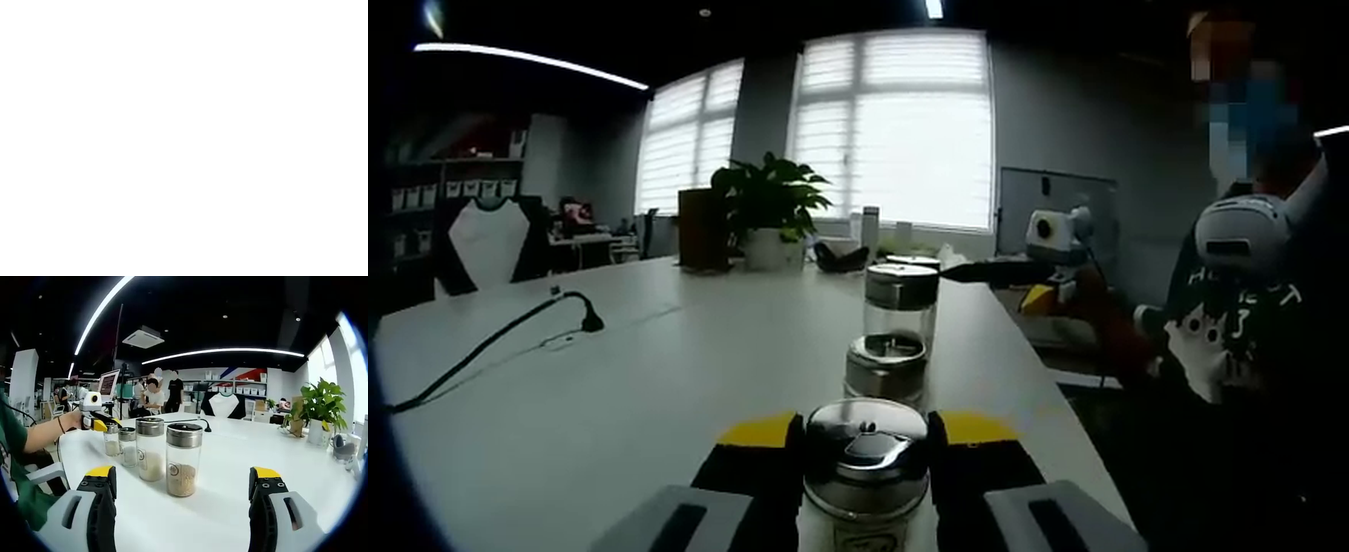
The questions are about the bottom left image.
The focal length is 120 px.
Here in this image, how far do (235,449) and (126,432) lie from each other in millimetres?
347

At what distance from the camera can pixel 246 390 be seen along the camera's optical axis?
4.253 m

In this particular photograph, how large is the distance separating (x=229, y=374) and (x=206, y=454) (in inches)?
200.68

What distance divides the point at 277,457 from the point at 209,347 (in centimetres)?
410.9

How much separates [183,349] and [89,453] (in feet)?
14.241

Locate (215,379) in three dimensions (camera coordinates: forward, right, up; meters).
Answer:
(4.996, 1.418, 1.508)

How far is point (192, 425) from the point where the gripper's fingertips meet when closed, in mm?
67

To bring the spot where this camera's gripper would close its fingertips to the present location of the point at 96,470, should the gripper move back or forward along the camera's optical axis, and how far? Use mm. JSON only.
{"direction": "back", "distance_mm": 53}

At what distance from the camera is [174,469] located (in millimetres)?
164

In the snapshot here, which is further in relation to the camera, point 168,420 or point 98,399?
point 168,420

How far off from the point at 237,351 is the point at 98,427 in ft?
16.479

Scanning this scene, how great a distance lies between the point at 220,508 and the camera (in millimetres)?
143

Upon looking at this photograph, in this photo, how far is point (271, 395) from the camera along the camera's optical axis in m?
3.744

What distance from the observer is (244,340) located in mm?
2734

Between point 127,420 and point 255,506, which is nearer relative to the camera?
point 255,506

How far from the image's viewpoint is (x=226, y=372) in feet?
15.671

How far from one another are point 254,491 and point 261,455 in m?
0.334

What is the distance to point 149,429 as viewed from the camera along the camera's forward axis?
0.633 feet

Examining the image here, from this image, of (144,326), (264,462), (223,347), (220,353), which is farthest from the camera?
(220,353)

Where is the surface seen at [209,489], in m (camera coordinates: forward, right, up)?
(0.192, 0.051, -0.142)

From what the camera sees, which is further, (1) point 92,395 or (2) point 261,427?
(2) point 261,427

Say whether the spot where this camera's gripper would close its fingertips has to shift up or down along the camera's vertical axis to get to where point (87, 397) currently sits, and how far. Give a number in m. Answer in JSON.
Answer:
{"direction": "up", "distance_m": 0.107}

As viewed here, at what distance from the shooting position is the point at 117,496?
14.9 centimetres

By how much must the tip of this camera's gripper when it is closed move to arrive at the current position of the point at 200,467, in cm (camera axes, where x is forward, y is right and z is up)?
(14.5, 3.2, -7.6)

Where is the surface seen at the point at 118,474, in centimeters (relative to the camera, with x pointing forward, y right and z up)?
(21.2, -13.8, -13.0)

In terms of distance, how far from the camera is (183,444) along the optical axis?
6.16 inches

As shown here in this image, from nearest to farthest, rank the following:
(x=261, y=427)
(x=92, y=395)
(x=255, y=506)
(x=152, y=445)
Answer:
(x=255, y=506) < (x=152, y=445) < (x=92, y=395) < (x=261, y=427)
